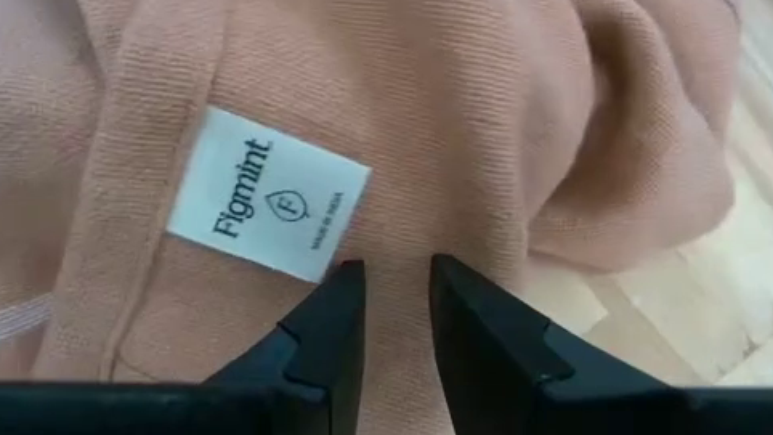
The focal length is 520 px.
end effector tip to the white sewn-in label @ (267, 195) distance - 3 centimeters.
